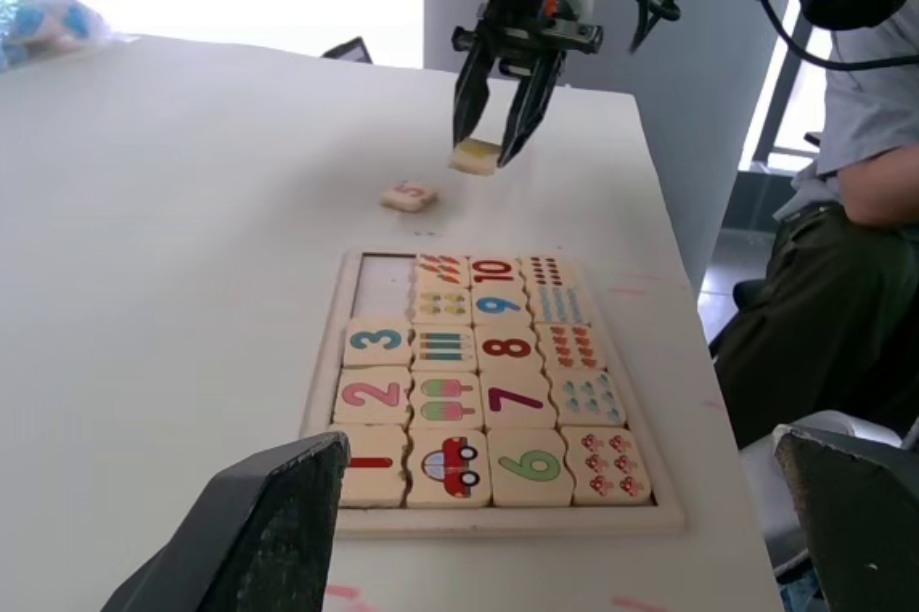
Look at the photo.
estimated depth of the puzzle board @ (474, 381)	26cm
